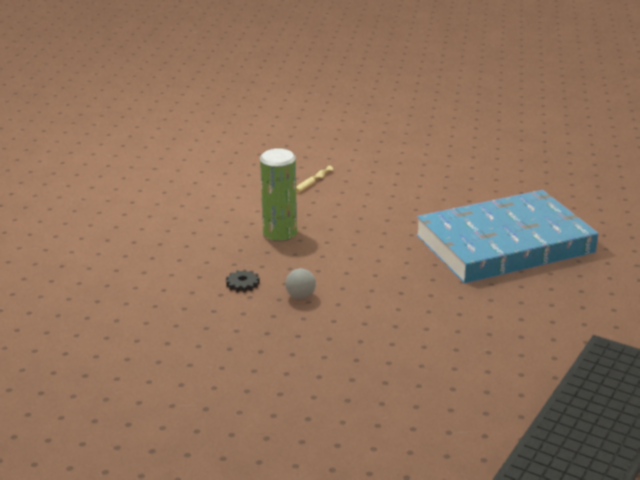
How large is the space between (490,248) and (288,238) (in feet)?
1.001

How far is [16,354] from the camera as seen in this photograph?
4.624 feet

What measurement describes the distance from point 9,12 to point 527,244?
157.9 cm

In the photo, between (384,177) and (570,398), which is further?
(384,177)

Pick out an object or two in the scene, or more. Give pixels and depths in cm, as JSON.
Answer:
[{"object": "can", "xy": [278, 194], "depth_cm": 161.2}]

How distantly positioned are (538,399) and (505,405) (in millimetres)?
43

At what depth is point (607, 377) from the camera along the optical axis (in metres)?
1.330

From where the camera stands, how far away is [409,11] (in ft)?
8.553

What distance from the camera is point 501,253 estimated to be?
1557 mm

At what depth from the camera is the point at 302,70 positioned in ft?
7.468

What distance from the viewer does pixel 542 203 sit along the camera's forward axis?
168.8 centimetres

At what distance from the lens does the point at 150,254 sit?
5.338 ft

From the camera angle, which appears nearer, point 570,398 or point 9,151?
point 570,398

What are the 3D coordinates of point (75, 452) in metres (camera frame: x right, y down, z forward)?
(-0.279, 0.242, 1.244)

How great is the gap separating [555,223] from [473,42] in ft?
2.907

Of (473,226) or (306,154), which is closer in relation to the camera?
(473,226)

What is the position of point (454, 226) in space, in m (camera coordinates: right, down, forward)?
(0.200, -0.020, 1.627)

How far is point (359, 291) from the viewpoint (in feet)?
5.033
